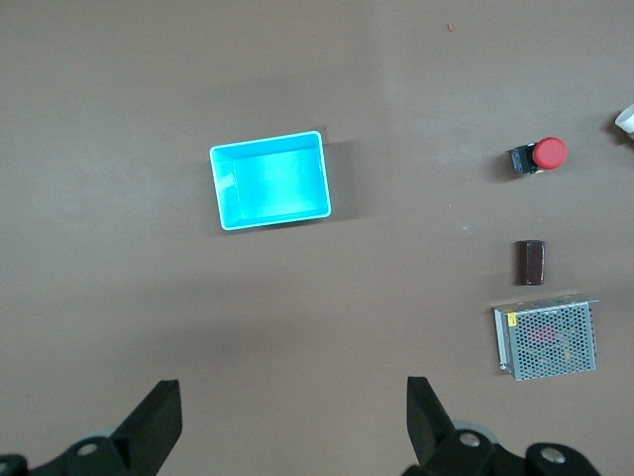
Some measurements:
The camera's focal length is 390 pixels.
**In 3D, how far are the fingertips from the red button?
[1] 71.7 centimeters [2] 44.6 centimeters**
2

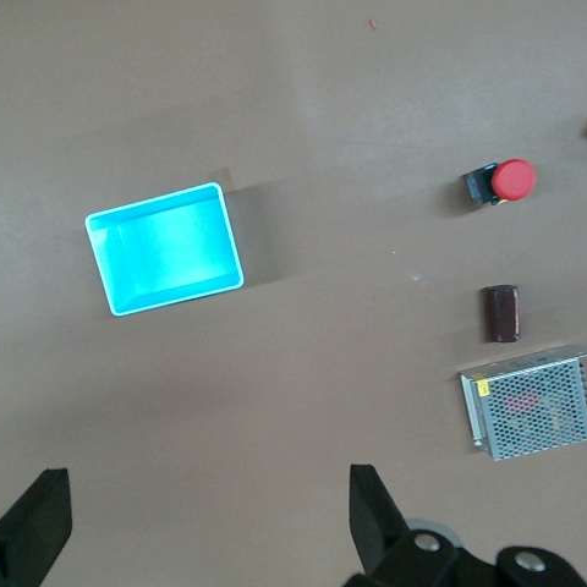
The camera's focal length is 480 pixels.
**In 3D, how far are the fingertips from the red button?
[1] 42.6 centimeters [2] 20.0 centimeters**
1

